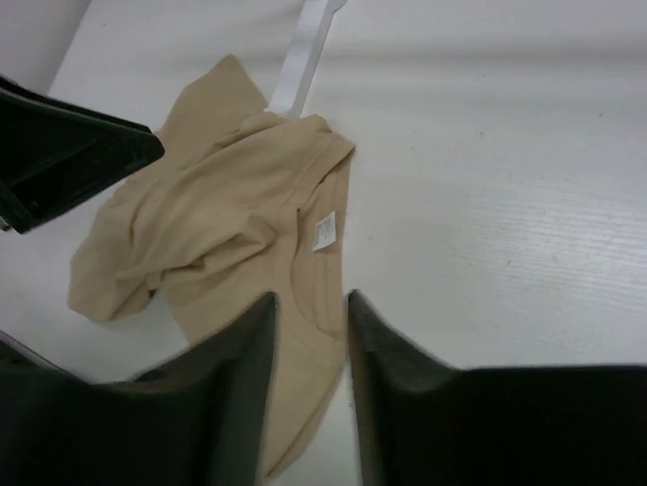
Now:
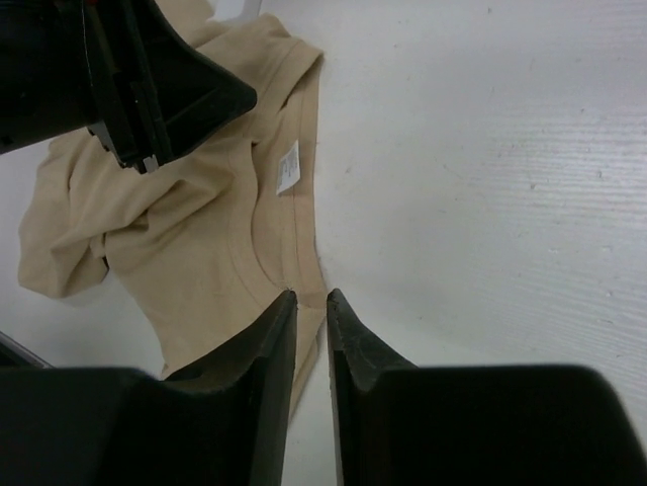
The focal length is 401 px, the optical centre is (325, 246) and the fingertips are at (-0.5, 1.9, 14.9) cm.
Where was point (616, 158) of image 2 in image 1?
[566, 248]
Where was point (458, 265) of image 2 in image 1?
[453, 316]
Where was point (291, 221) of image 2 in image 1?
[323, 272]
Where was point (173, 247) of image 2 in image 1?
[224, 286]
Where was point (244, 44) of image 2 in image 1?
[297, 135]
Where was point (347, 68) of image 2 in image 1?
[372, 159]
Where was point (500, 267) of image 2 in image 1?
[485, 320]
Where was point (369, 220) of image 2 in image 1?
[386, 277]
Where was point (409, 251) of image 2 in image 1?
[416, 303]
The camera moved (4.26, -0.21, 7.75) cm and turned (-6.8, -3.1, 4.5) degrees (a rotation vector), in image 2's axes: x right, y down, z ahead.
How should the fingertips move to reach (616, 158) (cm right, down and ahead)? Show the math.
Same point in image 1: (566, 248)
Lens distortion: small, but the parallax is too slight for a reliable depth
Depth by eye ~ 20.3 cm
Right of the camera ~ 14.9 cm
Down from the camera ~ -4.5 cm
From the fingertips = (right, down, depth) - fingertips = (14.9, -4.5, 20.3) - (-0.5, 1.9, 14.9) = (15.4, -6.4, 5.4) cm
Between the fingers? no
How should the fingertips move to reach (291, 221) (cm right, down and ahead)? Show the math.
Same point in image 1: (323, 272)
Lens distortion: small
With the camera's turn undone = (323, 272) rotated by (6.8, 3.1, -4.5) degrees = (345, 224)
Parallax in x = 345 - 291 = 54 px
Pixels from centre = 345 - 325 = 20 px
Depth = (focal length * move right - pixels from centre * move ahead) / parallax = (401 * 4.26 - 20 * 7.75) / 54 = (1708.26 - 155) / 54 = 1553.26 / 54 = 28.8 cm
Right of the camera = (x - centre x) * depth / focal length = (291 - 325) * 28.8 / 401 = -2.4 cm
Down from the camera = (y - centre y) * depth / focal length = (221 - 246) * 28.8 / 401 = -1.8 cm
From the fingertips = (right, down, depth) - fingertips = (-2.4, -1.8, 28.8) - (-0.5, 1.9, 14.9) = (-1.9, -3.7, 13.9) cm
Between the fingers? no
